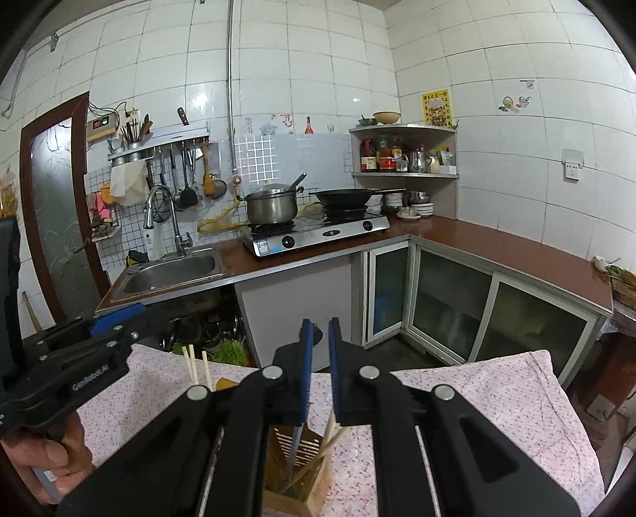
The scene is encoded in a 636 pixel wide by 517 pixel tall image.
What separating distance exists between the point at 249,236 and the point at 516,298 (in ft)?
3.954

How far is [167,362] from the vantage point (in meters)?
0.452

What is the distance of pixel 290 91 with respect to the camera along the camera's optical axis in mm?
1286

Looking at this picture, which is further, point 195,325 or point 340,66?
point 340,66

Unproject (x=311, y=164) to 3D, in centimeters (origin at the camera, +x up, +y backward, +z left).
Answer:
(62.7, -150.8, 4.2)

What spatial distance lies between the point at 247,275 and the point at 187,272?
33.6 cm

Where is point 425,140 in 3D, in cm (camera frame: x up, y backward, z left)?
(86.3, -149.0, -77.4)

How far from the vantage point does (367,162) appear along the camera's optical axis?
157.8cm

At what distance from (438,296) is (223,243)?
4.050 feet

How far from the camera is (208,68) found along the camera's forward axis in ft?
3.316

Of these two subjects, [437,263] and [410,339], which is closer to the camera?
[437,263]

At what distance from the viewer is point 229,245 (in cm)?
127.9

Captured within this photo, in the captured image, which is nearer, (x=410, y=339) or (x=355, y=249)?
(x=355, y=249)

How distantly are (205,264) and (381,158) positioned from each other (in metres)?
1.262

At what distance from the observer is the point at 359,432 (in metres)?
0.304

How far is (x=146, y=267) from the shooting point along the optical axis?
1046mm

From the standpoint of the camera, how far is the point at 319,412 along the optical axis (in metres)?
0.346

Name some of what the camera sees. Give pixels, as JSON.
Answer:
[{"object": "holder", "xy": [298, 465]}, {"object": "blue spoon", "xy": [296, 446]}]
